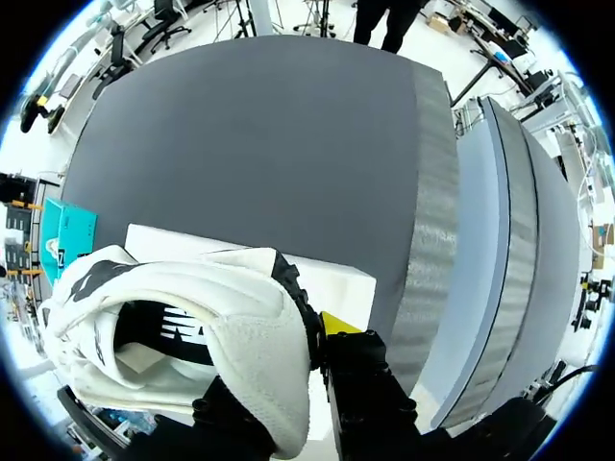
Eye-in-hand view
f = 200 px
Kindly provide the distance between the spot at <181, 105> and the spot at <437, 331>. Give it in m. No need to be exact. 0.88 metres
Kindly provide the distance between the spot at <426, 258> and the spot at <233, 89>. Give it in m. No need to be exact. 0.60 metres
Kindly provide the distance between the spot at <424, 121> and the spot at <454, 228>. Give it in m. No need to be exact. 0.27 metres
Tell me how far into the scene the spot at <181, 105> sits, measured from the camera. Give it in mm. 403 millimetres
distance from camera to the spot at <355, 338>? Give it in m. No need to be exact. 0.08 metres
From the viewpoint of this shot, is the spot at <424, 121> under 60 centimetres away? yes
